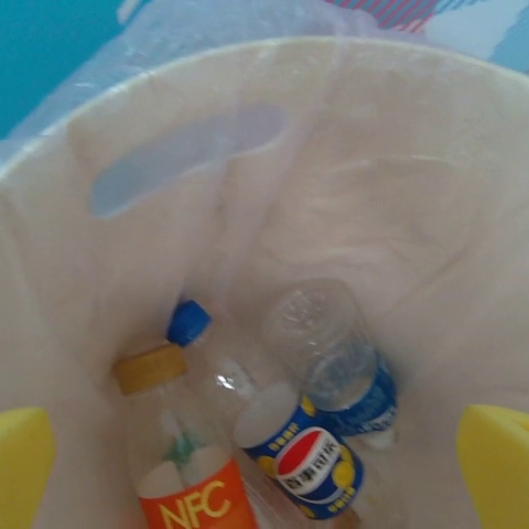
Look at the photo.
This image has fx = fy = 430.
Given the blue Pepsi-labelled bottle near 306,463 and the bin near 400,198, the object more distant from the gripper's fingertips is the blue Pepsi-labelled bottle.
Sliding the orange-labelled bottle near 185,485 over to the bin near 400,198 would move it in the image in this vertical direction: up.
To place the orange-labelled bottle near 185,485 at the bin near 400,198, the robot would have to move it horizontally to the right in the image.
